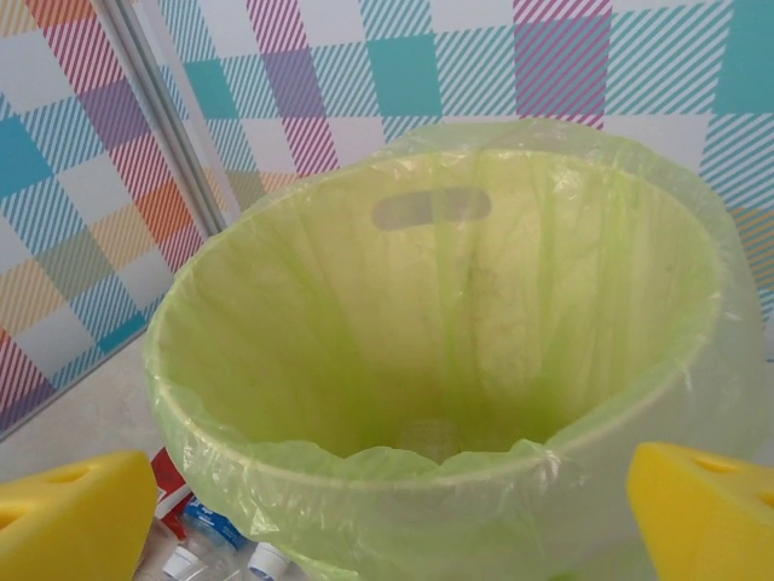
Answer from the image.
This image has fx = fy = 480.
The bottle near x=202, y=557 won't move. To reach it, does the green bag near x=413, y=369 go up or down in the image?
down

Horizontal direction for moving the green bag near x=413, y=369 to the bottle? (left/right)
left

